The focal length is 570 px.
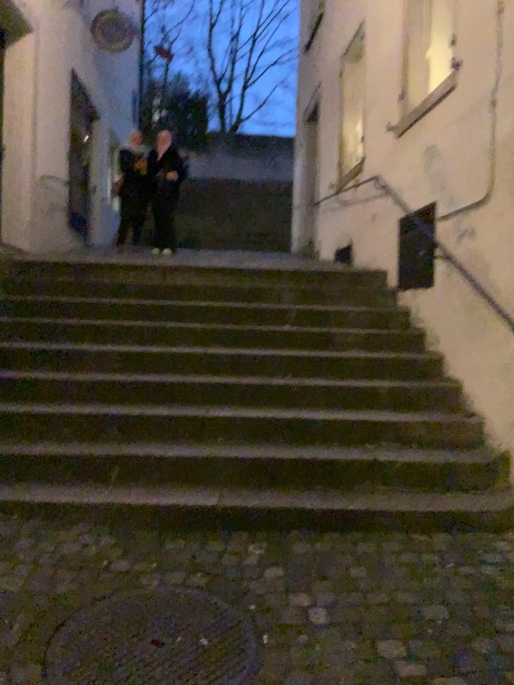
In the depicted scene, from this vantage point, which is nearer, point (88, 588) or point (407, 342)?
point (88, 588)

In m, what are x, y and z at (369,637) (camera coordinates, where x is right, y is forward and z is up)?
(0.40, 2.00, -1.06)

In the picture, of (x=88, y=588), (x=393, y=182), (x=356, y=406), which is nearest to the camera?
(x=88, y=588)

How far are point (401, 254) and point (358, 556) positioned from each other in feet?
9.18

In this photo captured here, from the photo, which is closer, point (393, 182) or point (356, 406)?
point (356, 406)

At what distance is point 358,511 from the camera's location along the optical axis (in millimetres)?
2934

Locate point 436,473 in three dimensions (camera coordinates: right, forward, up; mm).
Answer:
(996, 3154, -766)

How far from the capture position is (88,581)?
2338 millimetres

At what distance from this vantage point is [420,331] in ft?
14.0

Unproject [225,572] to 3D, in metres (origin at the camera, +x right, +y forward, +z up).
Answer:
(-0.13, 2.46, -1.03)

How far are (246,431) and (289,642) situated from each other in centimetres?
162

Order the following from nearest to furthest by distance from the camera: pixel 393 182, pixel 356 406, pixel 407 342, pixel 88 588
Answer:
1. pixel 88 588
2. pixel 356 406
3. pixel 407 342
4. pixel 393 182

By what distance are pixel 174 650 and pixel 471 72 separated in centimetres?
356

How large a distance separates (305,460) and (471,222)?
175 centimetres

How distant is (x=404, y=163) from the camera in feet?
15.5

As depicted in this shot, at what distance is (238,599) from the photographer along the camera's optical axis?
7.43 ft

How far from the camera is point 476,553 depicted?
2562 mm

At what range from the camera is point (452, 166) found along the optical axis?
3.77 m

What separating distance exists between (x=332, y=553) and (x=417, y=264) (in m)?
2.49

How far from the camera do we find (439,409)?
146 inches

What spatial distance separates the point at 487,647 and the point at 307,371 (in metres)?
2.26

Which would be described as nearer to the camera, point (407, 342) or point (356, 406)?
point (356, 406)

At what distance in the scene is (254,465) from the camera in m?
3.26
